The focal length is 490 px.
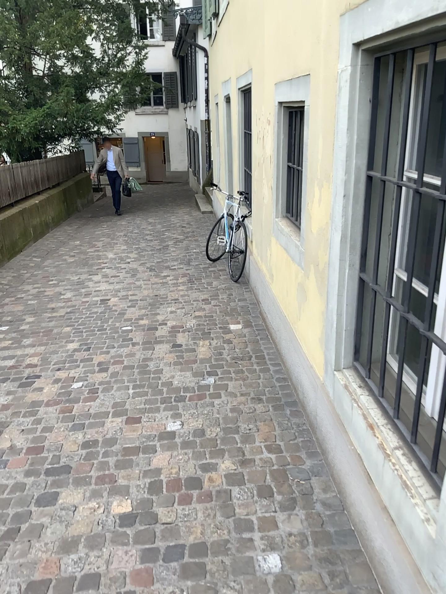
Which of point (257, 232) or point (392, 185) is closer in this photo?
point (392, 185)

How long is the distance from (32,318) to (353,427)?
11.9 feet

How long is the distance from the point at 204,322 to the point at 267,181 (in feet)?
4.28

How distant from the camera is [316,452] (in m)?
2.47

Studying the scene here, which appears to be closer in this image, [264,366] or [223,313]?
[264,366]

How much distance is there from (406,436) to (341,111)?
1.23 metres

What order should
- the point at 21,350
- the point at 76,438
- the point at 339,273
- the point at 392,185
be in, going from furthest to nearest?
the point at 21,350 → the point at 76,438 → the point at 339,273 → the point at 392,185

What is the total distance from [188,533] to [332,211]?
146cm

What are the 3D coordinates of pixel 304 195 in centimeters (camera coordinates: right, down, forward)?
(45, -52, 268)

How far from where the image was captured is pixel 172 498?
2.20 metres

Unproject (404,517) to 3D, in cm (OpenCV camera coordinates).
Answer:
(56, 70, 152)

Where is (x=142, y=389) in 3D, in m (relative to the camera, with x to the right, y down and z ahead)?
(-0.52, 0.64, 3.19)

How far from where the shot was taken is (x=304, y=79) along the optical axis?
261 centimetres

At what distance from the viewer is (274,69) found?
11.0 ft

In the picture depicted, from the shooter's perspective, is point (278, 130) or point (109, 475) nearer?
point (109, 475)

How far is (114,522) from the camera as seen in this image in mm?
2080

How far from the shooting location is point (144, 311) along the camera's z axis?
15.2 ft

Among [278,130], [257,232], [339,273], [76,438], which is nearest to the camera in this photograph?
[339,273]

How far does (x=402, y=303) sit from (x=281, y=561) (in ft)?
3.49

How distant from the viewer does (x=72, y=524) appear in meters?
2.08

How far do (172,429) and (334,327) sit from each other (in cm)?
113

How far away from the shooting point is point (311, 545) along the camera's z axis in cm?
192

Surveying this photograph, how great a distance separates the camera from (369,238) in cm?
205
